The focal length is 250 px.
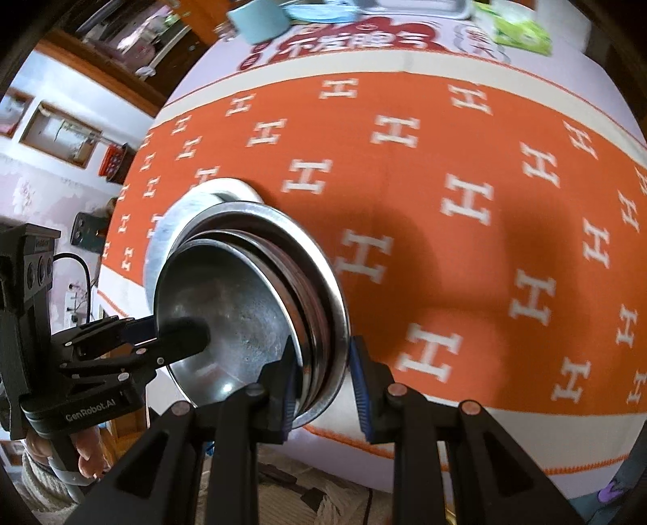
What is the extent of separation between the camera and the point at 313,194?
0.252 meters

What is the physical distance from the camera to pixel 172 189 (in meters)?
0.345

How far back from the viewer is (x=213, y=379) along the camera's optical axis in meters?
0.150

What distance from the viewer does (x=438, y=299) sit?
0.655ft

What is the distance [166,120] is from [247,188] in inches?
17.18

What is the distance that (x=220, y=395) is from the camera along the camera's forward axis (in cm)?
14.4

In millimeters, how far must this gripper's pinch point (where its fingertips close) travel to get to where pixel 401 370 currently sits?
109

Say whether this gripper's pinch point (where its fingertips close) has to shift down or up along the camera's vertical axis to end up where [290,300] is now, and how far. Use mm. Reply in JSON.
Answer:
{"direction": "up", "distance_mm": 27}

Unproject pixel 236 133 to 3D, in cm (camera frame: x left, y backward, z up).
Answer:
(13.3, -31.0, 21.9)

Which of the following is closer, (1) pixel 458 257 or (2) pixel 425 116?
(1) pixel 458 257

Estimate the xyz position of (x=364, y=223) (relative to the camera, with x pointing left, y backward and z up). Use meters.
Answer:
(-0.038, -0.230, 0.053)

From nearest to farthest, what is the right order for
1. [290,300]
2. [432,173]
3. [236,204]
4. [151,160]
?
[290,300], [236,204], [432,173], [151,160]

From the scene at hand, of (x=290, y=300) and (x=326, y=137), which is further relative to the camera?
(x=326, y=137)

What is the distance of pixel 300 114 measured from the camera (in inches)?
10.87

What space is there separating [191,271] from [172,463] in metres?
0.121

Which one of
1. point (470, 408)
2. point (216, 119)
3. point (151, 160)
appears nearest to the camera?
point (470, 408)

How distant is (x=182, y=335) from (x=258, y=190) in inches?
7.86

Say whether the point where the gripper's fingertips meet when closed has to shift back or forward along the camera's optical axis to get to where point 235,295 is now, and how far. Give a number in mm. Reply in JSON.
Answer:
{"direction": "forward", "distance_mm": 20}

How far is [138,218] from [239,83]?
1.072 feet

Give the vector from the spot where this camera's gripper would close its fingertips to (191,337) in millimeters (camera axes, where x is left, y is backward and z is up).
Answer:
(89, -15, -3)

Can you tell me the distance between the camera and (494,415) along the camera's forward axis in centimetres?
16.4

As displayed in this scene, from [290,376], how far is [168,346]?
9.3 cm

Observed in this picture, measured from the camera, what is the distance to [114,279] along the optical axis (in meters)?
0.391

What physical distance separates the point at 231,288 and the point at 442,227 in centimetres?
18.4

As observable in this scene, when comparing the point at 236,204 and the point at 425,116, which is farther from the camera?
the point at 425,116

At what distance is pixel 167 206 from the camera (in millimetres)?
342

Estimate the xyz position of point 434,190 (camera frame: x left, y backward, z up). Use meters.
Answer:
(-0.106, -0.211, 0.085)
